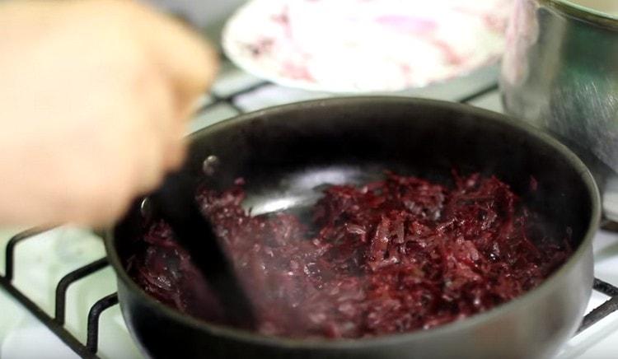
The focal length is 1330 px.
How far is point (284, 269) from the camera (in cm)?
81.2
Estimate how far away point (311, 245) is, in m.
0.832
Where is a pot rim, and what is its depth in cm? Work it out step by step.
Location: (385, 338)
Endpoints: (129, 289), (599, 194)
Span in pixels = sqrt((599 - 129)^2 + (289 - 194)^2) = 480 px
Real span: about 24.0 cm
Depth = focal length * real span / span in pixels = 1330 * 24.0 / 480 = 66.5 cm
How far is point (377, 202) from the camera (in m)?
0.865
